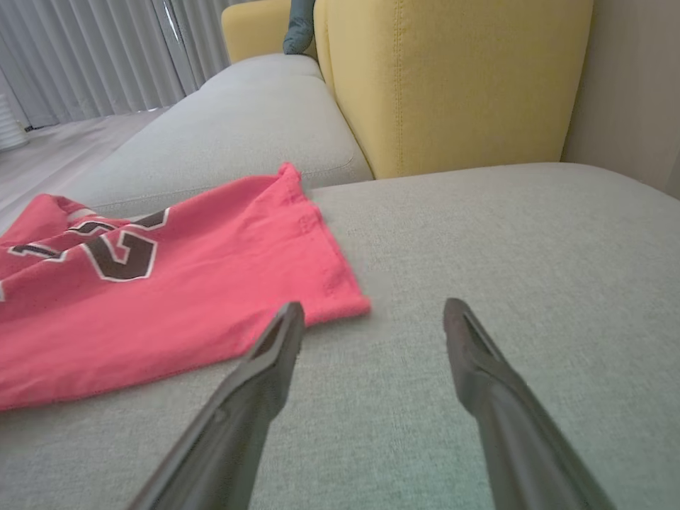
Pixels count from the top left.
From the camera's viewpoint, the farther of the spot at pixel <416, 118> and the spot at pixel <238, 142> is the spot at pixel <238, 142>.
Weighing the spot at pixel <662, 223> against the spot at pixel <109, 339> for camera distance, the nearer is the spot at pixel <109, 339>.
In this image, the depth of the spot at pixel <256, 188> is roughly 15.4 inches.
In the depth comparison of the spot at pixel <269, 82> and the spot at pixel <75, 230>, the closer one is the spot at pixel <75, 230>.
